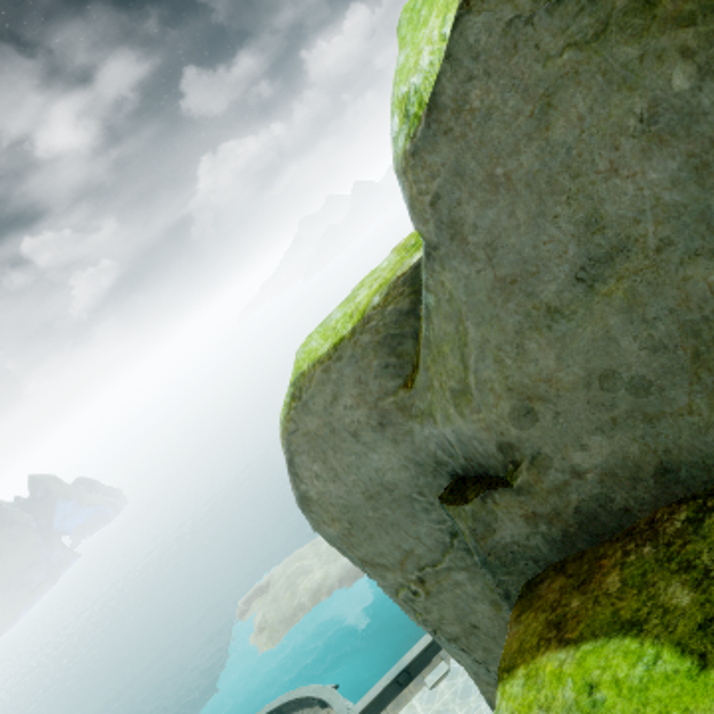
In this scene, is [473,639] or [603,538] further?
[473,639]

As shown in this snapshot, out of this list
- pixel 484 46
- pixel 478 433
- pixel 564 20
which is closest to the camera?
pixel 564 20

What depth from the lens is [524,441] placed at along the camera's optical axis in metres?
2.96

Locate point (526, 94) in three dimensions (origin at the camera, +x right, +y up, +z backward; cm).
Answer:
(66, 102, -241)

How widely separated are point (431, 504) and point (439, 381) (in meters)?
1.10

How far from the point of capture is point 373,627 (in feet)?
209

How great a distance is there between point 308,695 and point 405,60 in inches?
1513

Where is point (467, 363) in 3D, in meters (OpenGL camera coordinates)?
(0.53, -0.03, -3.00)

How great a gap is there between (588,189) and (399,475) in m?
2.19

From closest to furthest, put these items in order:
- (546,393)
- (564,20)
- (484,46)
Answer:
(564,20) < (484,46) < (546,393)

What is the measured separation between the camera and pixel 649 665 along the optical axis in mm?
2165

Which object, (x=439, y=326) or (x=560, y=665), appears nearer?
(x=560, y=665)

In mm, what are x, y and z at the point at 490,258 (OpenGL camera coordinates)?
(598, 435, -2758)

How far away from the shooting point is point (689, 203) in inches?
88.4

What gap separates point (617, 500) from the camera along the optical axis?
282 cm

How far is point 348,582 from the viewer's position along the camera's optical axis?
67.7 metres

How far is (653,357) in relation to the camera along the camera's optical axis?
2.52 meters

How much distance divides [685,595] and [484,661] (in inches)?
100

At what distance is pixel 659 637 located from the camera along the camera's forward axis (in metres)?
2.22

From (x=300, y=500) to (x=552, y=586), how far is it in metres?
2.09

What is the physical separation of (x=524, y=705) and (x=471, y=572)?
5.24 feet

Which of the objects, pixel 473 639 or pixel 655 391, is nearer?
pixel 655 391

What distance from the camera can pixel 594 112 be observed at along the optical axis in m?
2.30
